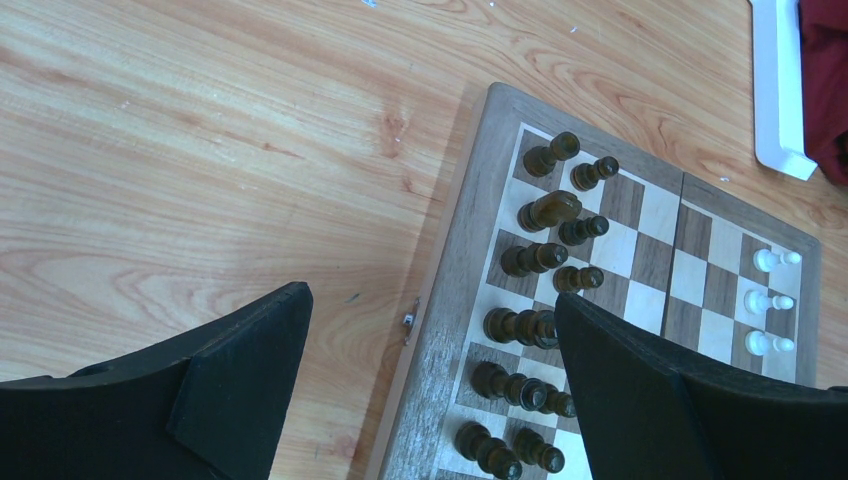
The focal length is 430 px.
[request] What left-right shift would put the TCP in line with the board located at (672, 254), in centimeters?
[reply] Right by 14.9 cm
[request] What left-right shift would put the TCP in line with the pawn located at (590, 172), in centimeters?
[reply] Right by 8.6 cm
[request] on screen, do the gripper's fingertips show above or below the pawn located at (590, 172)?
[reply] Below
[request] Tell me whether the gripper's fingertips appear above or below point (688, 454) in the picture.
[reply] Above
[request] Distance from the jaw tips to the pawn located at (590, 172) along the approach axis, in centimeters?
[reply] Approximately 10.1 cm
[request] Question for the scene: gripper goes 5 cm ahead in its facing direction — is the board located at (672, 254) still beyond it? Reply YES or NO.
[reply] YES
